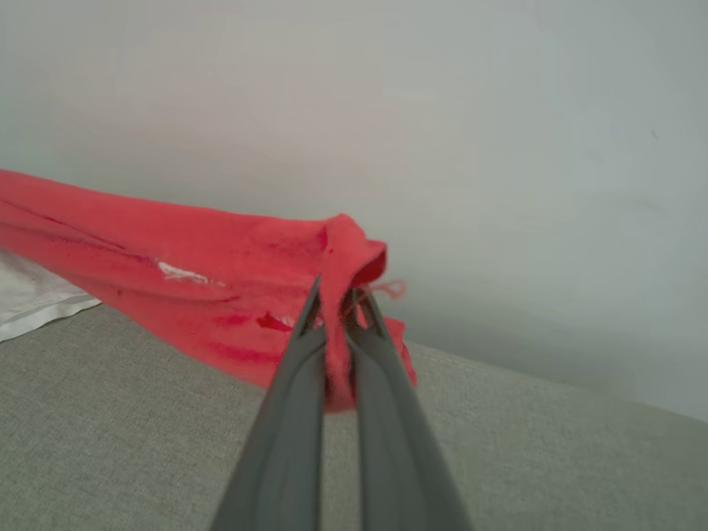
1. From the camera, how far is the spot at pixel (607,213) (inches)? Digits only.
11.2
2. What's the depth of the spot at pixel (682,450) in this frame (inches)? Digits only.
9.6
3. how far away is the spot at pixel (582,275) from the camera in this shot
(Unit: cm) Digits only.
33.5
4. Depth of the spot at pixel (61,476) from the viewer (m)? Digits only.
0.174
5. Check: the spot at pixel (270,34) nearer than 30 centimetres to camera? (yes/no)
yes
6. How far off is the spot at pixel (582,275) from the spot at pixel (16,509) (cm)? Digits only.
42.7
